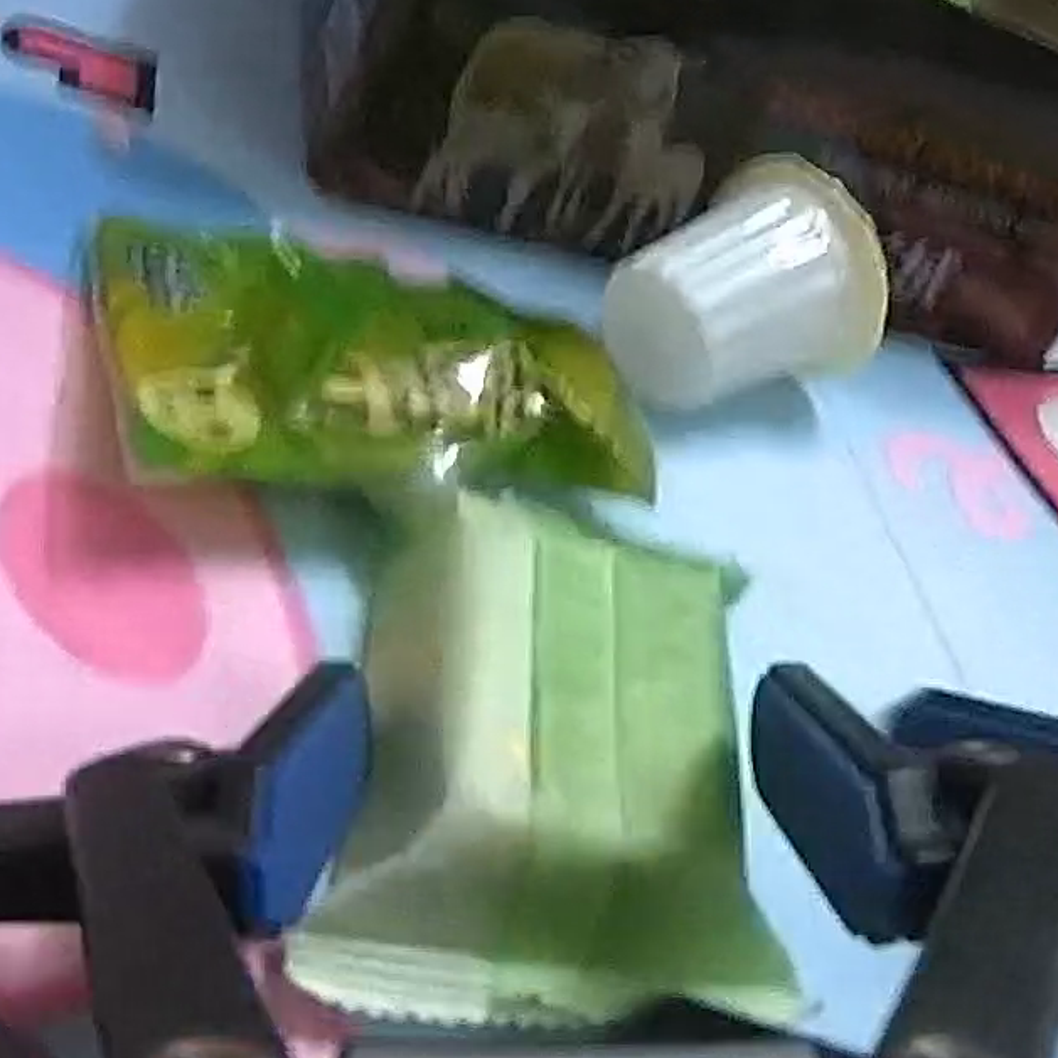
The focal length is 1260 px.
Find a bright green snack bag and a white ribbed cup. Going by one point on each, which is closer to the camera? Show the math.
Bright green snack bag: pixel (369, 384), depth ≈ 19.0 cm
White ribbed cup: pixel (742, 287), depth ≈ 23.2 cm
Compare the depths: 19.0 < 23.2
Answer: bright green snack bag
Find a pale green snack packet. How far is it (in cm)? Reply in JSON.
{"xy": [555, 765], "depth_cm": 14.7}
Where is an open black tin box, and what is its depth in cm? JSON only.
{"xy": [721, 100], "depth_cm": 25.4}
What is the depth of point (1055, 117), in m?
0.272
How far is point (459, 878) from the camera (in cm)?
13.4
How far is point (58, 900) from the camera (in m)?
0.088
